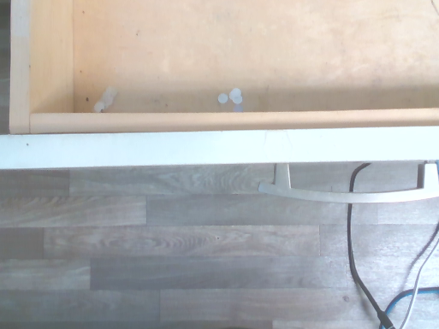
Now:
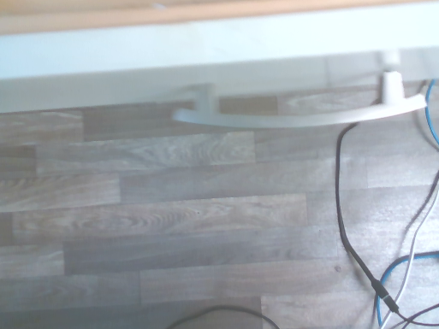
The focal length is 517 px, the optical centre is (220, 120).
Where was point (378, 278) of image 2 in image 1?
[383, 309]
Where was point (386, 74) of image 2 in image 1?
[425, 165]
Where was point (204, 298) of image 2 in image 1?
[219, 319]
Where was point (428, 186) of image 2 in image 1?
[433, 225]
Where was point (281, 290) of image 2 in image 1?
[291, 316]
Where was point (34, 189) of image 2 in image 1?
[66, 207]
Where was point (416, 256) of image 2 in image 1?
[419, 291]
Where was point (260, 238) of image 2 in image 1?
[274, 266]
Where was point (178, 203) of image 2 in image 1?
[199, 228]
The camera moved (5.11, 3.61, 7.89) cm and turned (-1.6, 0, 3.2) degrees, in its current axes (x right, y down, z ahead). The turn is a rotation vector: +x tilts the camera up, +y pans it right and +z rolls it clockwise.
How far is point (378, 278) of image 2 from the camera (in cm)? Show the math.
In image 1: (383, 309)
Lens distortion: small
With the camera's turn undone = (383, 309) rotated by (1.6, 0, -3.2) degrees = (391, 284)
Parallax in x = 391 - 378 = 13 px
Pixels from centre = 391 - 220 = 171 px
Depth = (focal length × move right - pixels from centre × move ahead) / parallax = (517 × 5.11 - 171 × 7.89) / 13 = (2641.87 - 1349.19) / 13 = 1292.68 / 13 = 99.4 cm
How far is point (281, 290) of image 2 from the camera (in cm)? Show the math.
In image 1: (291, 316)
Lens distortion: small
With the camera's turn undone = (291, 316) rotated by (1.6, 0, -3.2) degrees = (301, 295)
Parallax in x = 301 - 281 = 20 px
Pixels from centre = 301 - 220 = 81 px
Depth = (focal length × move right - pixels from centre × move ahead) / parallax = (517 × 5.11 - 81 × 7.89) / 20 = (2641.87 - 639.09) / 20 = 2002.78 / 20 = 100.1 cm
